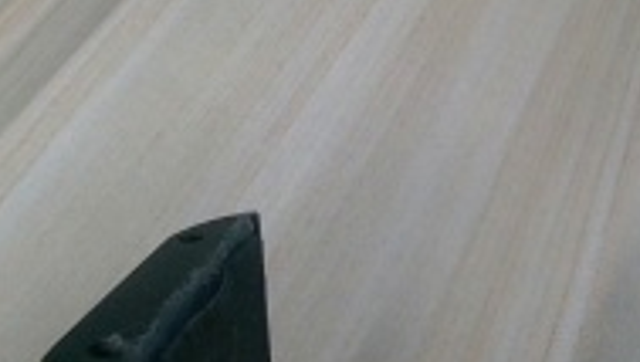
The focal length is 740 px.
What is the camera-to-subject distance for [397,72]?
0.160m

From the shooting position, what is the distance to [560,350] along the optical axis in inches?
4.95

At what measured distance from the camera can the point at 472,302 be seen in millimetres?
132

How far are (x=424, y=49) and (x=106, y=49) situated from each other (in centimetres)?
6.7

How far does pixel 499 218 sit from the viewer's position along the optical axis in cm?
14.0

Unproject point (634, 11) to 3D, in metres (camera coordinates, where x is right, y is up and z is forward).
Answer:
(0.074, 0.040, 0.164)

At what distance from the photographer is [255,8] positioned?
171 millimetres

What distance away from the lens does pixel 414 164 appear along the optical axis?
14.8cm

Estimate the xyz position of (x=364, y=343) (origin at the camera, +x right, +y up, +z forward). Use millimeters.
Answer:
(8, -29, 130)

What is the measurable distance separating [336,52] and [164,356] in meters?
0.103

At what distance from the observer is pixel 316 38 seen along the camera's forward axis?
0.166 metres

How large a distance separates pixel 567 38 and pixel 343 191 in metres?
0.063

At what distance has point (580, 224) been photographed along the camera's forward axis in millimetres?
138

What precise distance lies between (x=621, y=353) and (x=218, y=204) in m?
0.080

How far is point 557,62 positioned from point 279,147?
0.208 ft

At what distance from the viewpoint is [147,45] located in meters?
0.167

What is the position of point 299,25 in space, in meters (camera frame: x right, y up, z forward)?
(-0.004, 0.034, 0.168)

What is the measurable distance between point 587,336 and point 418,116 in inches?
2.24
